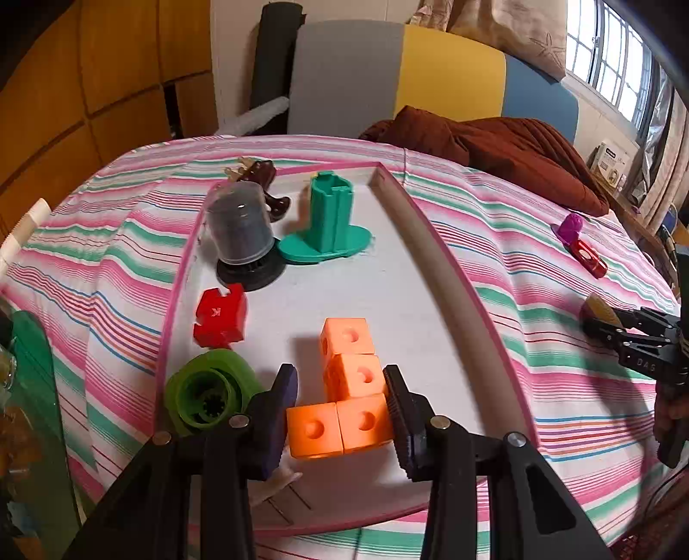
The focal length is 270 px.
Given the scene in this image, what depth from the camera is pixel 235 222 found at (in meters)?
0.153

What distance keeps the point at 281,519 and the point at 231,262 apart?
16.1 centimetres

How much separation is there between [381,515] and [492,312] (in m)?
0.161

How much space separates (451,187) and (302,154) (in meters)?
0.214

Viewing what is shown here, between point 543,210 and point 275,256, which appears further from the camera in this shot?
point 543,210

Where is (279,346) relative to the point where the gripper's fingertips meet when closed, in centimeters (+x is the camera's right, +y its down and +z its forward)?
(-3.6, -0.7, 2.7)

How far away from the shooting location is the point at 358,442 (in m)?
0.087

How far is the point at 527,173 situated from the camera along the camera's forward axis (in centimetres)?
33.4

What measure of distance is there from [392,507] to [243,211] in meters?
0.186

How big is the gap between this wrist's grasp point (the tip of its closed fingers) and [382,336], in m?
0.044

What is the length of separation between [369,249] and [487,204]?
218mm

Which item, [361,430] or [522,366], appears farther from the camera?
[522,366]

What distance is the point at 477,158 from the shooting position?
14.64 inches

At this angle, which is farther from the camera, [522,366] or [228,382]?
[522,366]

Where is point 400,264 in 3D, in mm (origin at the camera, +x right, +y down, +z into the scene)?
(48, -28, 202)

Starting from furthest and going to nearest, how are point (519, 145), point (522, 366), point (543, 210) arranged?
point (519, 145) → point (543, 210) → point (522, 366)

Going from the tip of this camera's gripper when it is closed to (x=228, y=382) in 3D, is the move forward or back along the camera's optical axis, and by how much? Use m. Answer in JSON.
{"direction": "back", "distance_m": 0.021}

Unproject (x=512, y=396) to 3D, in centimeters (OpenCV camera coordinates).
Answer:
(9.2, 5.1, 11.2)

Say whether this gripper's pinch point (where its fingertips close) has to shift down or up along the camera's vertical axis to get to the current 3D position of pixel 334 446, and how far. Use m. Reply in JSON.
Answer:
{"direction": "down", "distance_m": 0.018}

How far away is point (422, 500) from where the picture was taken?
3.97 inches

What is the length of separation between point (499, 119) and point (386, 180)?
55.2cm

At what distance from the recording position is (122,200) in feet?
0.948

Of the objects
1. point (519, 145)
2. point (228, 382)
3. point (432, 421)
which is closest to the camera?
point (432, 421)

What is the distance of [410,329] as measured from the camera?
16.6 centimetres

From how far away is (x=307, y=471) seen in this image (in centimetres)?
11.4

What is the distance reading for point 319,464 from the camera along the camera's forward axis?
0.381ft

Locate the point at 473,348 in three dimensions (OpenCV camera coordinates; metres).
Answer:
(0.083, 0.030, 0.148)
